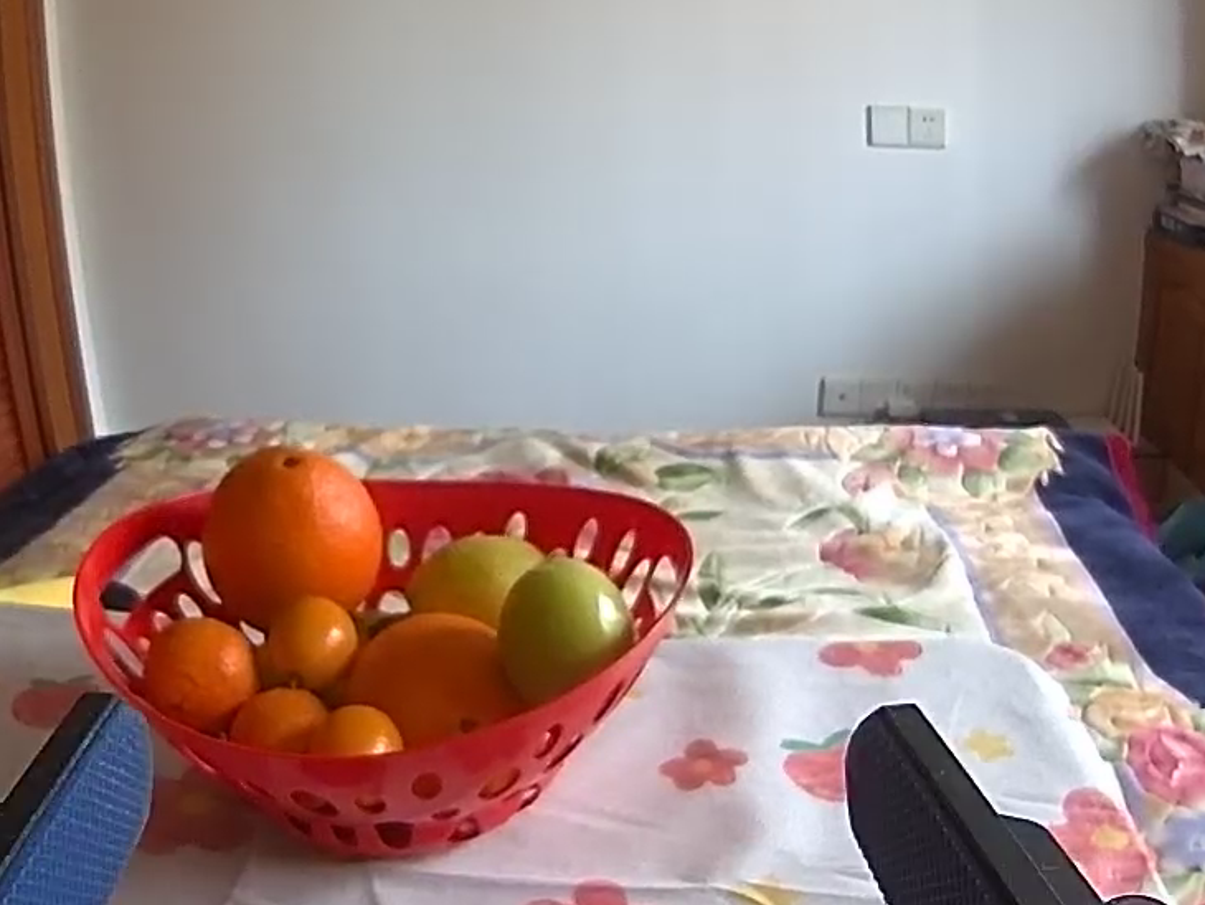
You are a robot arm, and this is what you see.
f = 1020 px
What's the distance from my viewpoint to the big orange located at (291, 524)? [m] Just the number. 0.403
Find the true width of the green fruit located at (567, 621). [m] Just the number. 0.047
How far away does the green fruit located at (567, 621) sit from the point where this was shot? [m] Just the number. 0.340
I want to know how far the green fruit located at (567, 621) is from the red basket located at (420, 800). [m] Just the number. 0.078
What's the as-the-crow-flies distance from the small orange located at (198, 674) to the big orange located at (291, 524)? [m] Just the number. 0.076
